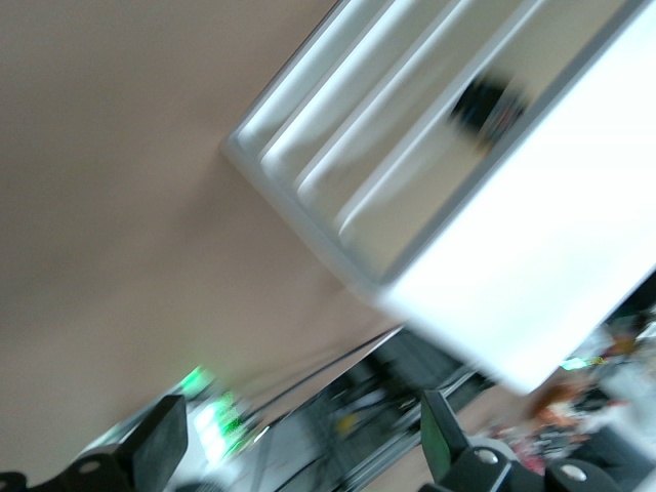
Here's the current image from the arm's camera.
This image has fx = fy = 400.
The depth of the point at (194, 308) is 51.3 centimeters.
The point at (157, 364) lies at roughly 52.9 centimeters from the camera.
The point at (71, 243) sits 39.5 centimeters from the camera.
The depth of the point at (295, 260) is 56.2 centimeters.
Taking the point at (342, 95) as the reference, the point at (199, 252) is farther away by 11.4 centimeters.
